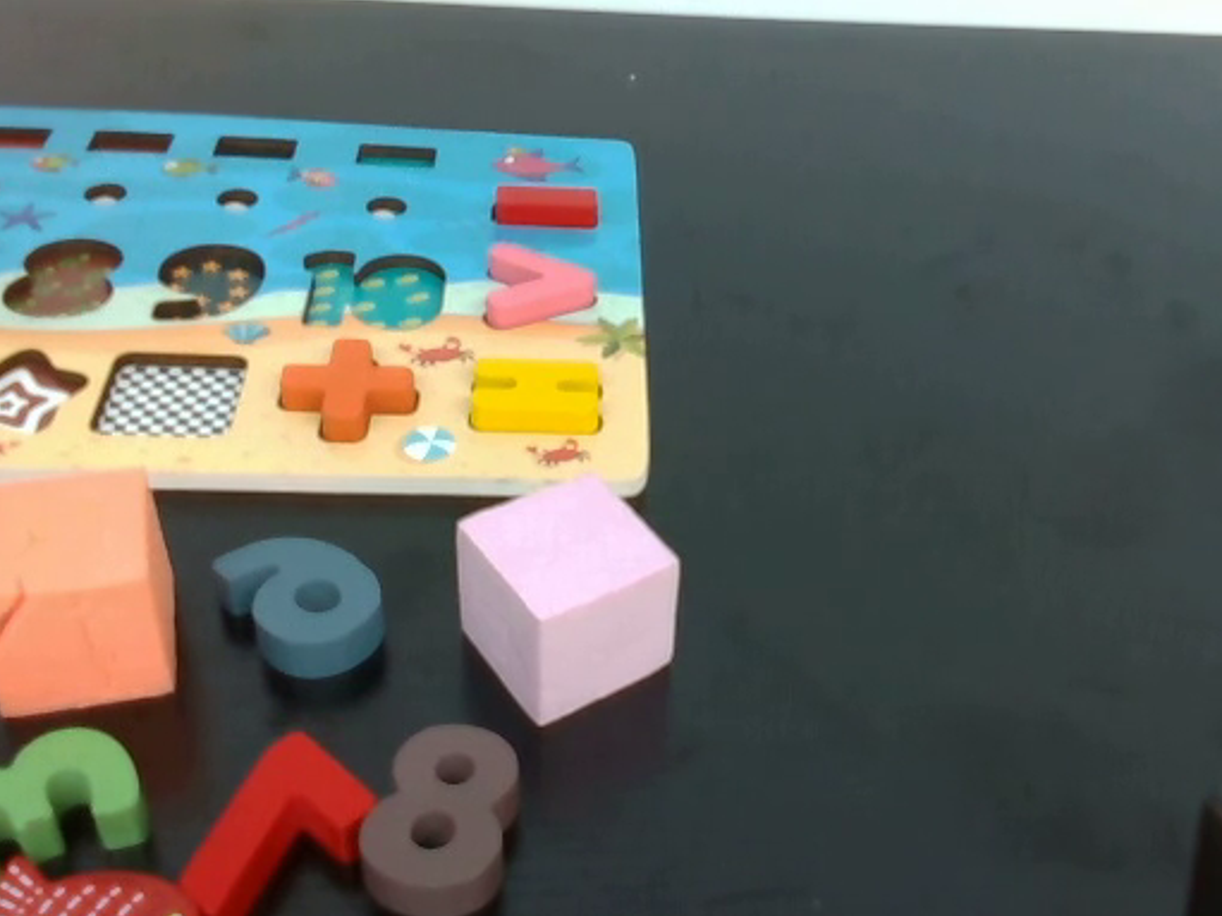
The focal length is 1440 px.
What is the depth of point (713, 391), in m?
0.35
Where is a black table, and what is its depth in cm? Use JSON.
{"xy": [1039, 379], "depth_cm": 37.1}
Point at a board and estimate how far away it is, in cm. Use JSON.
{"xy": [589, 307], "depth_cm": 36.8}
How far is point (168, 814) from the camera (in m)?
0.25
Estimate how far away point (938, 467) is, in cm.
34.2
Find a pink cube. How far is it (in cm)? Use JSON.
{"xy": [565, 594], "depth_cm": 25.8}
